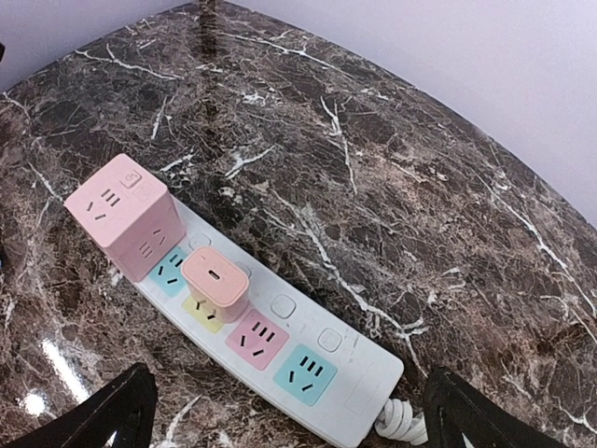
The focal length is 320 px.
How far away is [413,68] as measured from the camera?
0.481 meters

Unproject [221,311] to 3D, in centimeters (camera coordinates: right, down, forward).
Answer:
(-4.2, 5.3, 18.9)

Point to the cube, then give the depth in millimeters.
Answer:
[121, 215], 184 millimeters

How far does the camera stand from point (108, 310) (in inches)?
9.29

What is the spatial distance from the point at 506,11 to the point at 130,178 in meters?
0.515

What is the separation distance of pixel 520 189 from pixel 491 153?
0.232 ft

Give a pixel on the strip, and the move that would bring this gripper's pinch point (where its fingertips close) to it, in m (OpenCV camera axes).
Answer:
[368,369], offset (0.056, 0.051, 0.115)

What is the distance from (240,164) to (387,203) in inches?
6.40

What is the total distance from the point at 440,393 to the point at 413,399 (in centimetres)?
18.0

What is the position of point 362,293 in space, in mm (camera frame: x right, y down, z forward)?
(64, 60, 273)

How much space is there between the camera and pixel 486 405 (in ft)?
0.210

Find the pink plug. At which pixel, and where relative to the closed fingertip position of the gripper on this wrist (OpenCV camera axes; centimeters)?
(216, 278), offset (-4.5, -1.9, 9.8)

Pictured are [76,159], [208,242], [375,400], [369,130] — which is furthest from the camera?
[369,130]

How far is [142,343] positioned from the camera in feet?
0.744

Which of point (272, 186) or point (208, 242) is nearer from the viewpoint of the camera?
point (208, 242)

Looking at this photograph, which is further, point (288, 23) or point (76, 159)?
point (288, 23)

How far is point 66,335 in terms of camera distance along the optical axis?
21.7 cm

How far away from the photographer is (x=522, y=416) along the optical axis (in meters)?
0.215

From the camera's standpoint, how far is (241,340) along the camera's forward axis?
211mm

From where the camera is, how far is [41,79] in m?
0.406
